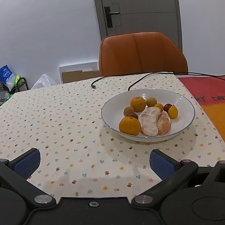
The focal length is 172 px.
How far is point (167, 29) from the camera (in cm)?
158.9
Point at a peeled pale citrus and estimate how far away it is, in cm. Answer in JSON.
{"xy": [150, 121], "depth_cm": 34.5}
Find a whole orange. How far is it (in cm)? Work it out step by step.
Pixel: (130, 126)
Edge pixels: (119, 122), (140, 128)
Size in pixels = sqrt((140 - 119)^2 + (128 - 122)^2) = 22 px
Physical size ≈ 4.3 cm
Depth = focal length * physical size / size in pixels = 172 * 4.3 / 22 = 33.6 cm
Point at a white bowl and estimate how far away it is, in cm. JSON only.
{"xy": [184, 103], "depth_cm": 36.4}
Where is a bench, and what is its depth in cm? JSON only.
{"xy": [55, 122], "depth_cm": 45.4}
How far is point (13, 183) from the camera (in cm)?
6.4
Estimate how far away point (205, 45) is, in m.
1.12
